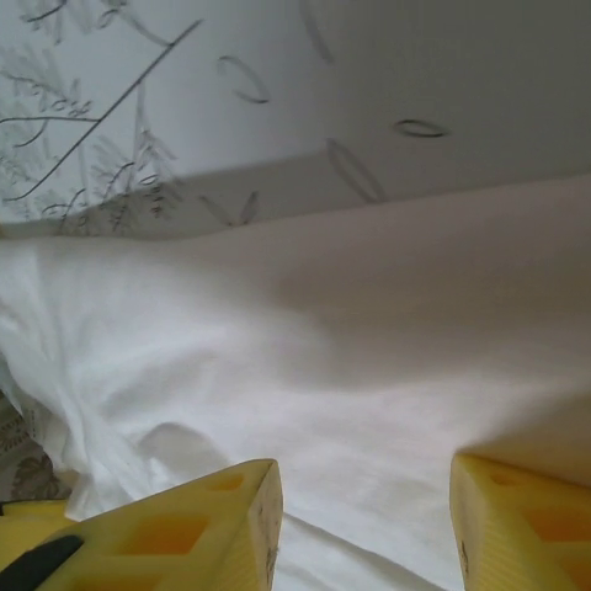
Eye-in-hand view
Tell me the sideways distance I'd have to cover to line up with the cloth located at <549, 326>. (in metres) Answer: right by 0.024 m
